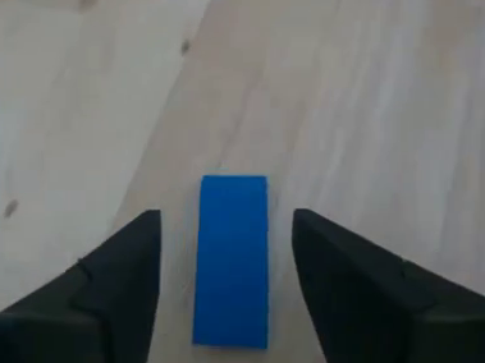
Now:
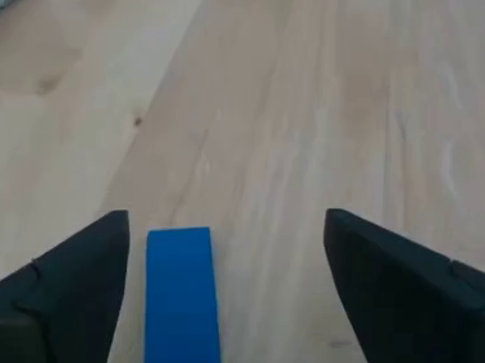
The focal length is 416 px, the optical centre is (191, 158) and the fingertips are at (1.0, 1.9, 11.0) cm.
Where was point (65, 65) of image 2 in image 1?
out of view
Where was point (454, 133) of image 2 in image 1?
out of view
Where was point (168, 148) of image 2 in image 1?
[219, 80]
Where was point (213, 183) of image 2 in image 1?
[267, 121]
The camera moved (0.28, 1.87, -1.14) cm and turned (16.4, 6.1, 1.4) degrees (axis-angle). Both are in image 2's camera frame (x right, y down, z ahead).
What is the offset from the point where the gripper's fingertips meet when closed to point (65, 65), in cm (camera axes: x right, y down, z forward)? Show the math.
Same point in image 1: out of view, so can't triangulate
Estimated depth: about 19.8 cm
Right of the camera = (x - centre x) * depth / focal length = (65 - 191) * 19.8 / 416 = -6.0 cm
Down from the camera = (y - centre y) * depth / focal length = (65 - 158) * 19.8 / 416 = -4.4 cm
From the fingertips = (right, down, depth) - fingertips = (-6.0, -4.4, 19.8) - (1.0, 1.9, 11.0) = (-7.0, -6.3, 8.8) cm
Between the fingers? no
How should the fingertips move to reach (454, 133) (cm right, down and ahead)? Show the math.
Same point in image 1: out of view, so can't triangulate
Estimated depth: about 15.4 cm
Right of the camera: about 9.9 cm
Down from the camera: about -0.9 cm
From the fingertips = (right, down, depth) - fingertips = (9.9, -0.9, 15.4) - (1.0, 1.9, 11.0) = (8.9, -2.8, 4.4) cm
Between the fingers? no
